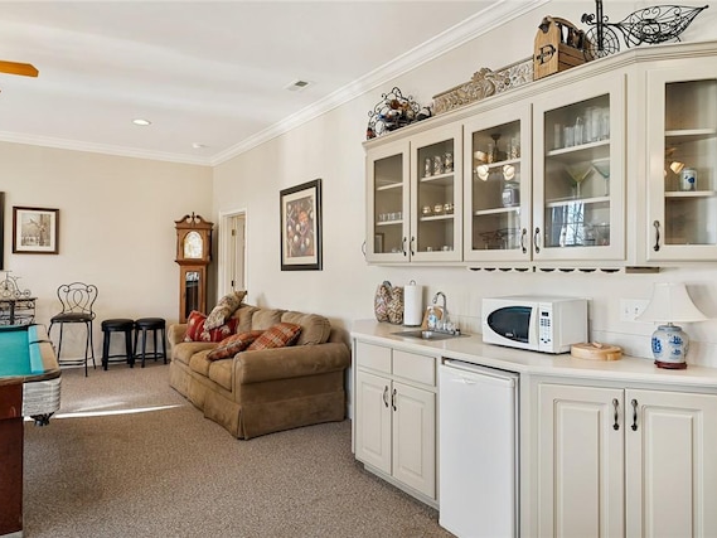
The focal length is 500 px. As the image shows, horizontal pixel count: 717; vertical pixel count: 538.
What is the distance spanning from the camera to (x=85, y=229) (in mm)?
6411

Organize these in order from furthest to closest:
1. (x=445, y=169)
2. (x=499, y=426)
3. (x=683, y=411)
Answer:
1. (x=445, y=169)
2. (x=499, y=426)
3. (x=683, y=411)

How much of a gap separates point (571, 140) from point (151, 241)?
19.3 feet

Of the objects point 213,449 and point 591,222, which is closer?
point 591,222

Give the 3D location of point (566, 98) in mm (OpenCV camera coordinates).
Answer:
(977, -799, 2320)

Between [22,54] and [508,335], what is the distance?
12.9 ft

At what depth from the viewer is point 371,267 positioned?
4.12m

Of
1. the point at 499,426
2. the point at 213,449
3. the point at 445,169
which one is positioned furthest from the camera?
the point at 213,449

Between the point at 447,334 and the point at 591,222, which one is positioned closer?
the point at 591,222

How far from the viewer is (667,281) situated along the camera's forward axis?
2225 millimetres

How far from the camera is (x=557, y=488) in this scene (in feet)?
6.87

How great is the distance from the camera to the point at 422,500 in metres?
2.72

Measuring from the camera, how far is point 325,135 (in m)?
4.72

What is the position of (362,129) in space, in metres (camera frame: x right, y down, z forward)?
(0.03, -1.18, 4.22)

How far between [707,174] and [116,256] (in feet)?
21.3

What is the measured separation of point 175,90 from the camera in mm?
4447

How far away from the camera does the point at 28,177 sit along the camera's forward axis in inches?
240

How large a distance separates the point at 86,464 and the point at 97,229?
3.93 m

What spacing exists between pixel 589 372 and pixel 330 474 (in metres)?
1.84

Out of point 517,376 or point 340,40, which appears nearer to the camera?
point 517,376

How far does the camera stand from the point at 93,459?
344cm

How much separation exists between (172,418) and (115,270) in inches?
120

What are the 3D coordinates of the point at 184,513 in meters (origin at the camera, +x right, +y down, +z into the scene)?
(-0.93, 1.31, 2.69)
